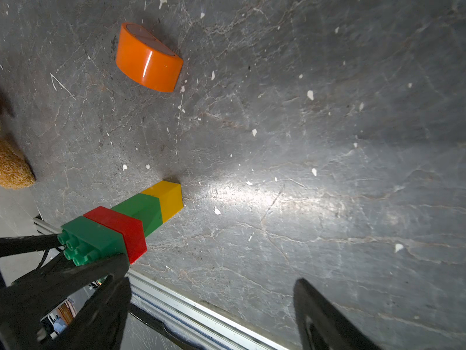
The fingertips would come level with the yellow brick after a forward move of fourteen centimetres.
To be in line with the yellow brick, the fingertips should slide six centimetres to the left.
